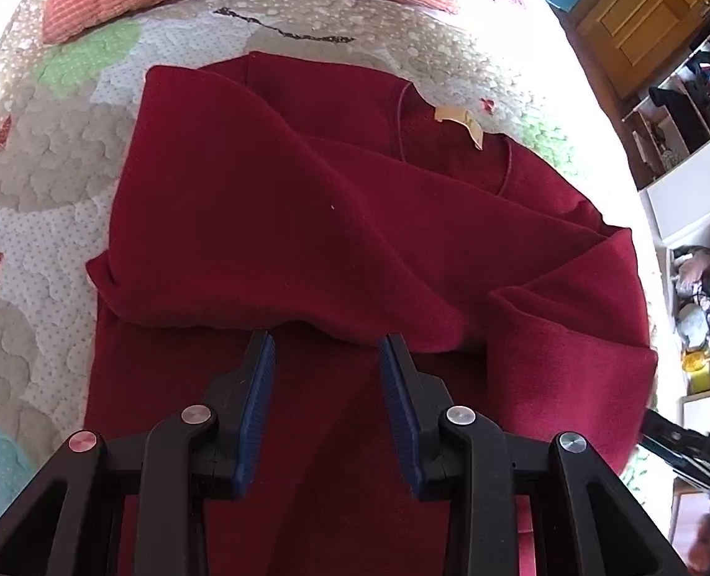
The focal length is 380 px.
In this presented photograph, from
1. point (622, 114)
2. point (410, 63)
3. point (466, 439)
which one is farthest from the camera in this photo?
point (622, 114)

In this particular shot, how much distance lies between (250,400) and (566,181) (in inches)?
12.86

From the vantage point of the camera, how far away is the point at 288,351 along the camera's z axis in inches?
7.04

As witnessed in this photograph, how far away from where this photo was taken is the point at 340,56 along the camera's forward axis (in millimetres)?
266

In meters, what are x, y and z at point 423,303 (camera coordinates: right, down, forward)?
(0.034, 0.008, 0.189)

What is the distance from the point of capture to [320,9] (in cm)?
28.3

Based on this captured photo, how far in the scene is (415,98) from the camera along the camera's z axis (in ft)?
0.86

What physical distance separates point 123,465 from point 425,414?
7.0cm

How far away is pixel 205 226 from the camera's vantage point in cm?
16.8

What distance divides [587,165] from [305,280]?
339 mm

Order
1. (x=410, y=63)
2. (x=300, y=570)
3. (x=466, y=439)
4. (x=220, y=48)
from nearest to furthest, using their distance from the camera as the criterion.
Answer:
(x=466, y=439) < (x=300, y=570) < (x=220, y=48) < (x=410, y=63)

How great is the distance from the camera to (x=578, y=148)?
1.125 ft

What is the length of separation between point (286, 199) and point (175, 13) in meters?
0.22

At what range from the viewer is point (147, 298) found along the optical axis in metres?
0.15

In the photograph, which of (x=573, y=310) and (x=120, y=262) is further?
(x=573, y=310)

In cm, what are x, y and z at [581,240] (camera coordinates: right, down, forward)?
(17.3, -3.2, 25.4)

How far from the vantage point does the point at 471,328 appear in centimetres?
20.9

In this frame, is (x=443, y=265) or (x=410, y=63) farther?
(x=410, y=63)

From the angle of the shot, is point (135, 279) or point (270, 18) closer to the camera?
point (135, 279)

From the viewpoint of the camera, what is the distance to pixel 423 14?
329 millimetres

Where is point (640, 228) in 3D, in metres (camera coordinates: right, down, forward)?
(0.332, -0.059, 0.350)

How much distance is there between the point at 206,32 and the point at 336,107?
0.13 meters

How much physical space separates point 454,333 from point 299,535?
0.13 m
